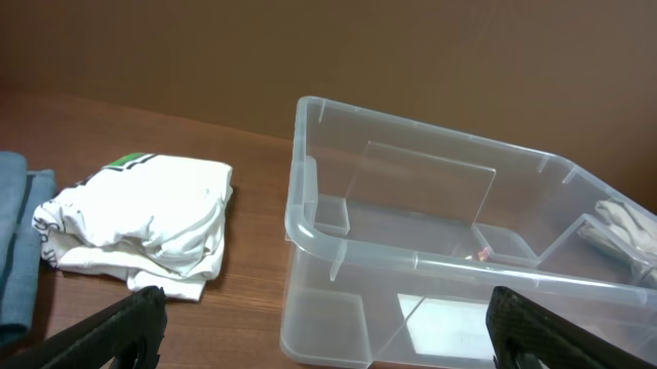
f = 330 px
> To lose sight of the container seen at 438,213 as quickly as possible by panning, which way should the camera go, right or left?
left
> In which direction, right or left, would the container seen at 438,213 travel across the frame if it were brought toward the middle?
left
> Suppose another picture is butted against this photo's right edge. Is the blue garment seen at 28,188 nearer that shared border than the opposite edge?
no
